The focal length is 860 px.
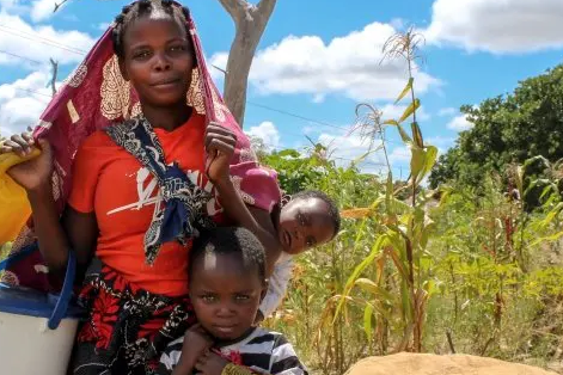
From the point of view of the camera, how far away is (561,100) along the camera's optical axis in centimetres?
1827

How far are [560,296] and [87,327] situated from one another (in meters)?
4.89

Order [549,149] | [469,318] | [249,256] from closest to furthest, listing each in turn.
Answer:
[249,256] → [469,318] → [549,149]

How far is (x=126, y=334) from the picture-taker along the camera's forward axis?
1902mm

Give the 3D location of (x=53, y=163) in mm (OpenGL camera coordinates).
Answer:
(-518, 55, -1939)

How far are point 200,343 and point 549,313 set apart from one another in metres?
4.73

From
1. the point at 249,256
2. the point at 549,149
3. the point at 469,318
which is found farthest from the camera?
the point at 549,149

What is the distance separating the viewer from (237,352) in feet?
5.91

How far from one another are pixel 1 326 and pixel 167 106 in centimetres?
62

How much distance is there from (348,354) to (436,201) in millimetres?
1212

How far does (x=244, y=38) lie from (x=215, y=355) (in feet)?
31.9

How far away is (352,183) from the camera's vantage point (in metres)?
6.54

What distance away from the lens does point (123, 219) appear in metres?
1.93

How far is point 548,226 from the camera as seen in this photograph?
265 inches

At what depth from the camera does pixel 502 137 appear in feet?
61.7

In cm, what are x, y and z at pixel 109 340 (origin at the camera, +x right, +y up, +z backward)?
(-38, -34, -189)

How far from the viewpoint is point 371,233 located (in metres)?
5.71

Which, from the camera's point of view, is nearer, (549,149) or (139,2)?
(139,2)

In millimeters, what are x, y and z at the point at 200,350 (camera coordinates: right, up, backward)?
(-170, -341, -1778)

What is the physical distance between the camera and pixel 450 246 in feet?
20.9

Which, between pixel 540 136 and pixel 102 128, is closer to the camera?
pixel 102 128

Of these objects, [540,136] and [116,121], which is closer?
[116,121]

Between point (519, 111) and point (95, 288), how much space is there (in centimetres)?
1774
